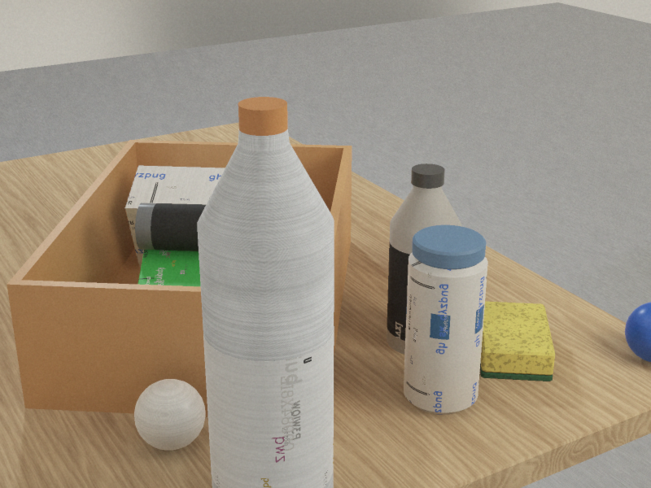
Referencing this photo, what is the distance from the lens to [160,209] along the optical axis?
93.4 centimetres

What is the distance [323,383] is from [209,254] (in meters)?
0.120

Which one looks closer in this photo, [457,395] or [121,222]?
[457,395]

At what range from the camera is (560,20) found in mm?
6306

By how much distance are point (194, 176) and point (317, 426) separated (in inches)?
18.46

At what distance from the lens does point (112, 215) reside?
3.475 feet

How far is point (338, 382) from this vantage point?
0.888 meters

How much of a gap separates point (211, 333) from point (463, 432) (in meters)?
0.281

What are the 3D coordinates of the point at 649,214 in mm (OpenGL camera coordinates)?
(1098, 101, -3324)

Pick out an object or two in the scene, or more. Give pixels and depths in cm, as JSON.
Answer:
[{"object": "bottle", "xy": [268, 312], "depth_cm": 60.9}, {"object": "sponge", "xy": [517, 342], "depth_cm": 89.6}]

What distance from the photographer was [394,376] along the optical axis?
89.9 centimetres

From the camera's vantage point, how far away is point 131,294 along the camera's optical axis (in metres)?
0.796

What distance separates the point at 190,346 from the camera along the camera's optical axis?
0.811 m

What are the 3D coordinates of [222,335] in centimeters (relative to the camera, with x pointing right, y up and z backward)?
(-6.6, -5.8, -62.6)

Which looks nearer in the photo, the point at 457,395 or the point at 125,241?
the point at 457,395

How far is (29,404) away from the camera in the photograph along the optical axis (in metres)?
0.848

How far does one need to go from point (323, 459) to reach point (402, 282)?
26.4 cm

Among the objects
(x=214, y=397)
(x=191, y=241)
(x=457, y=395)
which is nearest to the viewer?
(x=214, y=397)
